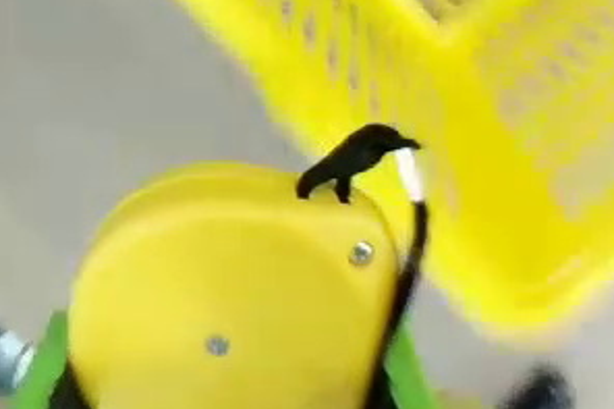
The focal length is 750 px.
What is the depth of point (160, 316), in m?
0.12
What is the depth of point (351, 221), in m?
0.11
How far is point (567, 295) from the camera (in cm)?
24.6
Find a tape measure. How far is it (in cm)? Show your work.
Pixel: (220, 310)
Edges: (77, 275), (377, 350)
Apparent size = sqrt((377 - 77)^2 + (350 - 275)^2) = 309 px
Actual size ≈ 4.9 cm
Depth = focal length * actual size / apparent size = 750 * 4.9 / 309 = 11.9 cm
